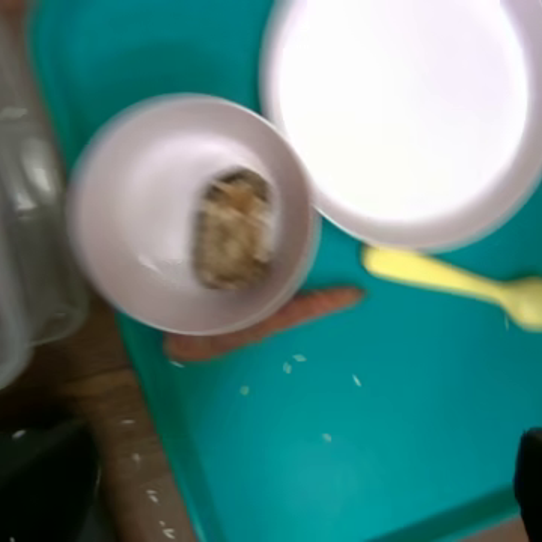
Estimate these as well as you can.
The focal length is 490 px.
Sideways distance, fingertips to the yellow spoon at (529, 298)? (Unit: cm)
15.1 cm right

Operator check: the bowl at (181, 140) left or right of TCP?
left

How far is the yellow spoon in front of your fingers, counting only the gripper's forward direction? (Unit: cm)
22.2 cm

So how far away from us is the bowl at (181, 140) in this picture? (Unit: cm)
25.9 cm

What is the up/down distance the TCP must travel in the tool frame to align with the bowl at (181, 140)? (Unit: cm)
2.1 cm up

